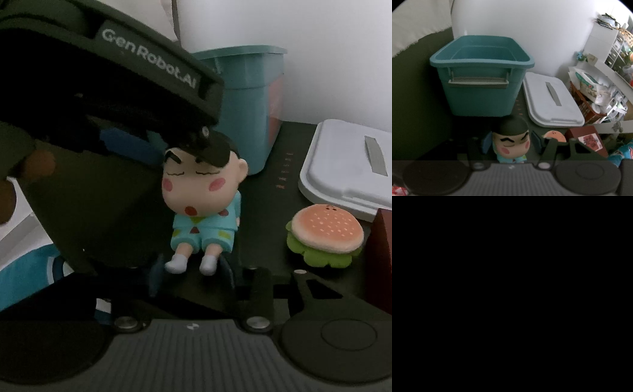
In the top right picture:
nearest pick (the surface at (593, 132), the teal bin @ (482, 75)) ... The teal bin @ (482, 75).
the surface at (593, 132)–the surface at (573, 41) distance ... 41.2 centimetres.
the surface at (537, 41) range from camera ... 40.0 centimetres.
